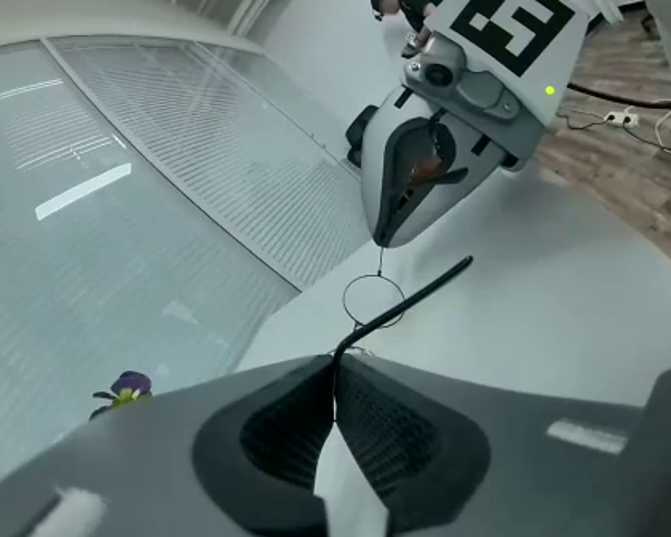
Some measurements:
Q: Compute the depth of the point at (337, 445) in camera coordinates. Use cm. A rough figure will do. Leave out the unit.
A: 16
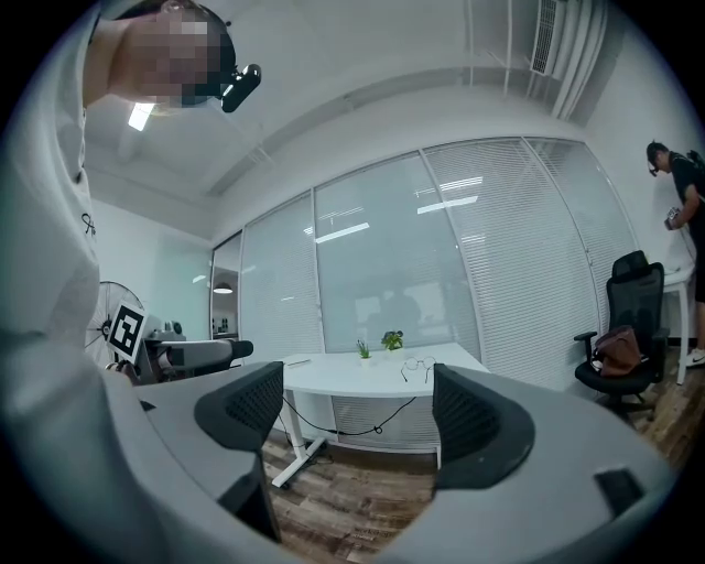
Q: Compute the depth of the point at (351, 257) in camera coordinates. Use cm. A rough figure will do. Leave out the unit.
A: 126
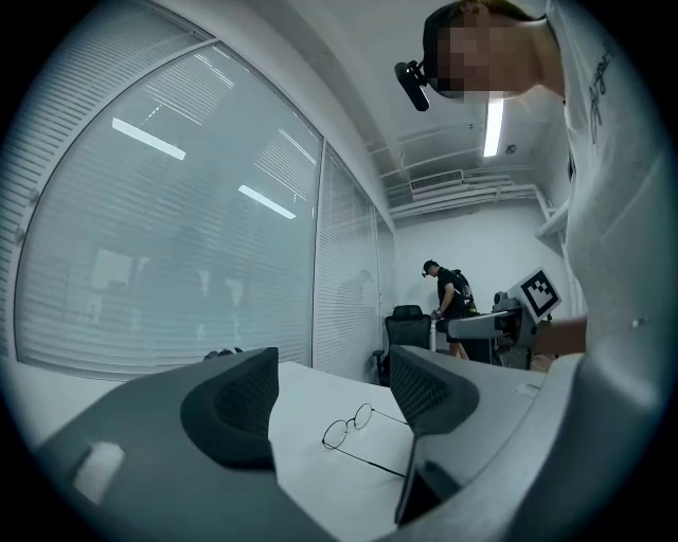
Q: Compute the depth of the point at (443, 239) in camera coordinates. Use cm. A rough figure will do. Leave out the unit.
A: 261
